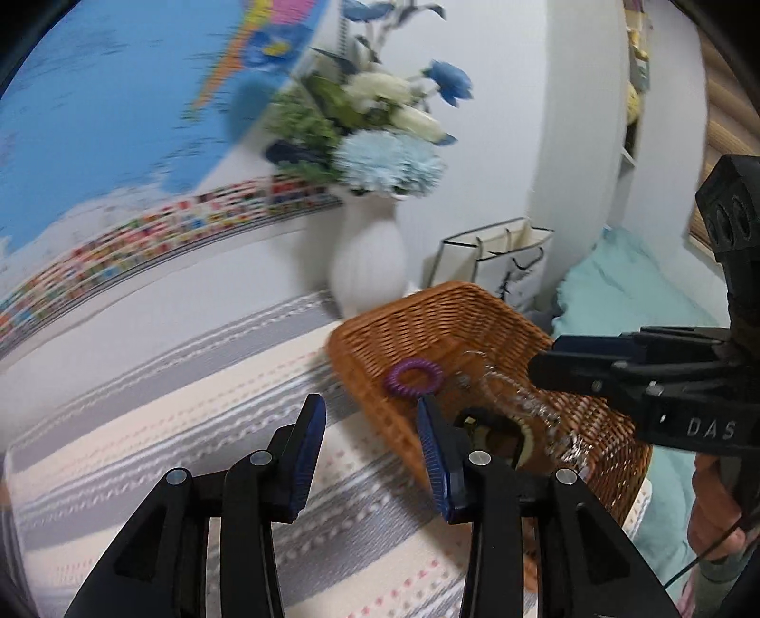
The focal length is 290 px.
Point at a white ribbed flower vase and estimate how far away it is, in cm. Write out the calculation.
Position in the image: (368, 271)
Endpoints: (335, 252), (404, 252)
Size in pixels = 404 - 335 = 69 px
Physical size ≈ 7.6 cm
Depth = focal length × physical size / size in pixels = 290 × 7.6 / 69 = 31.9 cm
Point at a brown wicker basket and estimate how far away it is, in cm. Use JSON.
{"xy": [439, 323], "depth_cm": 33.2}
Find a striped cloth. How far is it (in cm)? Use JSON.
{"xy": [368, 548], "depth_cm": 17.6}
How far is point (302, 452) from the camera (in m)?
0.086
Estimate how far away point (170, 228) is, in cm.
24.0
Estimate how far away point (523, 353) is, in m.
0.276
